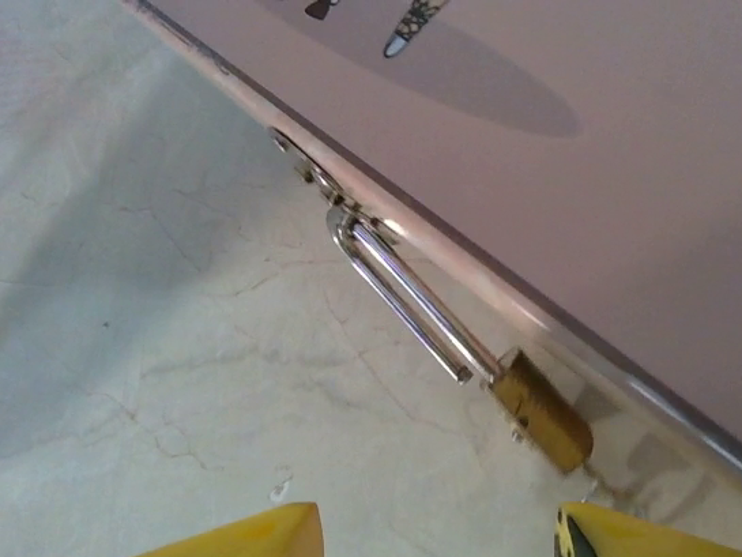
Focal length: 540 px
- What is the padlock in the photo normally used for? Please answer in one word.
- Securing
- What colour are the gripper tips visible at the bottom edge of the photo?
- The gripper tips are yellow.
- How far in front of the end effector tip, along its axis, is the brass padlock at [542, 409]?
- 0.029 metres
- Which way and how far, horizontally and vertically, to line the fingers up with the brass padlock at [542, 409]?
- Right: 0.023 metres, up: 0.006 metres
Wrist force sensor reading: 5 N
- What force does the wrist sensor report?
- It reports 5 N.
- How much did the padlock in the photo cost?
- The price of the padlock cannot be determined from the photo.
